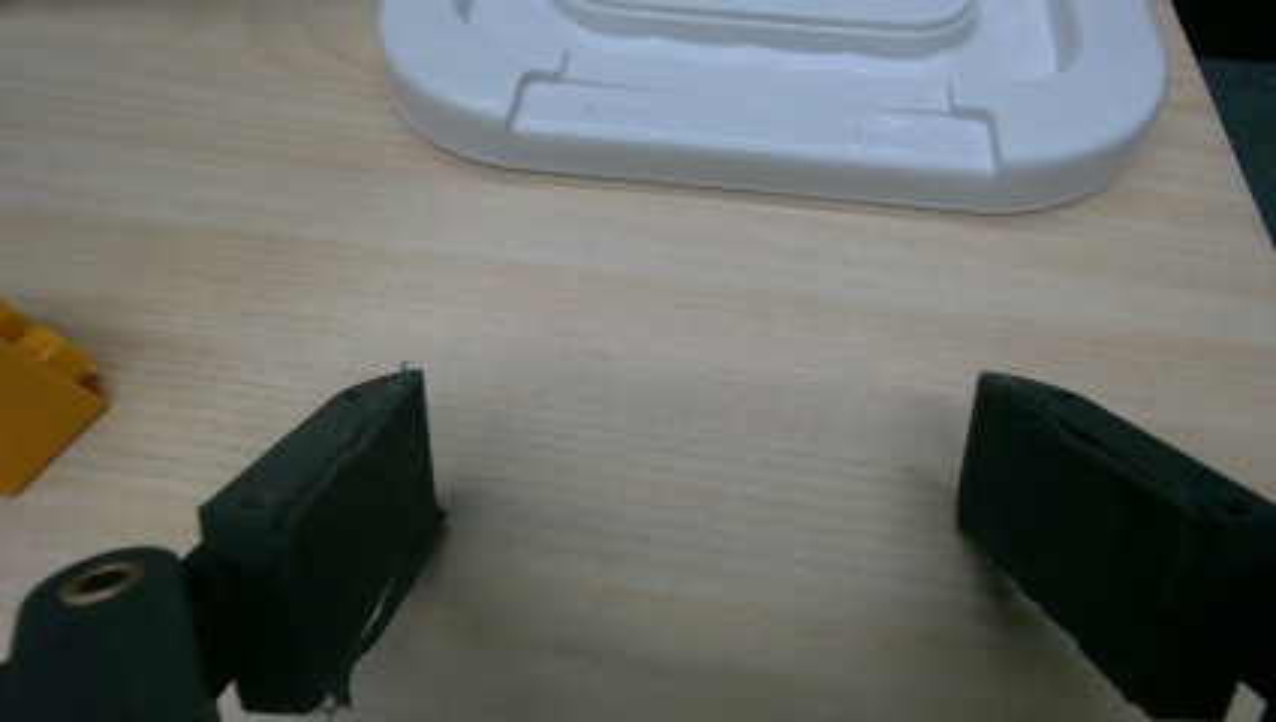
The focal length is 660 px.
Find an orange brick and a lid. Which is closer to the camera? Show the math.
Orange brick: pixel (34, 401), depth: about 9.9 cm
Lid: pixel (783, 73), depth: about 14.2 cm
Depths: 9.9 < 14.2
Closer: orange brick
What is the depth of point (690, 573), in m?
0.096
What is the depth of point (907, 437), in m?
0.106
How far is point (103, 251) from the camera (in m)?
0.126
